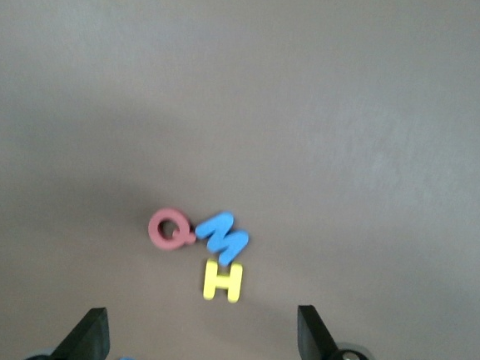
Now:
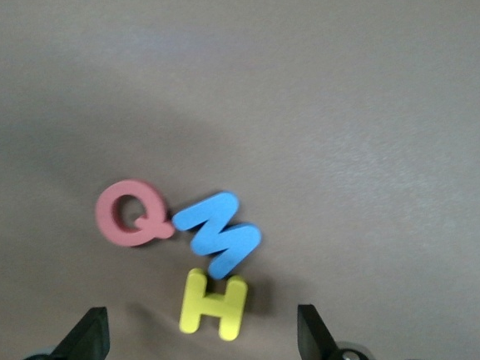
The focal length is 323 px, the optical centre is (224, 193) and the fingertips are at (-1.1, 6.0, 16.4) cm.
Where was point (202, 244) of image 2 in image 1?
[213, 246]
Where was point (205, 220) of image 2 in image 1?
[214, 231]
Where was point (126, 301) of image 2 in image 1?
[167, 282]
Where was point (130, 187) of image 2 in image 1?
[167, 213]
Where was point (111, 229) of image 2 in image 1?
[157, 240]
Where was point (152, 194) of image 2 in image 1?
[181, 216]
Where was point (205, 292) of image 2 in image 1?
[217, 273]
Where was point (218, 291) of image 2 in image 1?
[225, 272]
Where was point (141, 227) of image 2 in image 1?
[176, 238]
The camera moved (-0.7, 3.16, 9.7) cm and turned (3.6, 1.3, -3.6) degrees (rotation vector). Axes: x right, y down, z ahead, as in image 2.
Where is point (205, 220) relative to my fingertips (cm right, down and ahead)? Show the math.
In image 1: (214, 231)
Lens distortion: small
With the camera's turn undone = (214, 231) rotated by (-3.6, -1.3, 3.6) degrees = (203, 251)
Parallax in y = 251 - 220 = 31 px
Pixels from centre = 251 - 193 = 58 px
Depth = (focal length · move down - pixels from centre · move ahead) / parallax = (323 · 3.16 - 58 · 9.7) / 31 = (1020.68 - 562.6) / 31 = 458.08 / 31 = 14.8 cm
Right of the camera = (x - centre x) · depth / focal length = (205 - 224) · 14.8 / 323 = -0.9 cm
Down from the camera = (y - centre y) · depth / focal length = (220 - 193) · 14.8 / 323 = 1.2 cm
Offset = (right, down, depth) - fingertips = (-0.9, 1.2, 14.8) - (-1.1, 6.0, 16.4) = (0.2, -4.8, -1.6) cm
Is that point where the fingertips would close? no
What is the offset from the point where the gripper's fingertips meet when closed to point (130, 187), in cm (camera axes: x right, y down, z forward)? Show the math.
In image 1: (167, 213)
Lens distortion: small
With the camera's turn undone = (167, 213) rotated by (-3.6, -1.3, 3.6) degrees = (157, 230)
Parallax in y = 230 - 187 = 43 px
Pixels from centre = 230 - 193 = 37 px
Depth = (focal length · move down - pixels from centre · move ahead) / parallax = (323 · 3.16 - 37 · 9.7) / 43 = (1020.68 - 358.9) / 43 = 661.78 / 43 = 15.4 cm
Right of the camera = (x - centre x) · depth / focal length = (130 - 224) · 15.4 / 323 = -4.5 cm
Down from the camera = (y - centre y) · depth / focal length = (187 - 193) · 15.4 / 323 = -0.3 cm
Offset = (right, down, depth) - fingertips = (-4.5, -0.3, 15.4) - (-1.1, 6.0, 16.4) = (-3.4, -6.3, -1.0) cm
Is that point where the fingertips would close? no
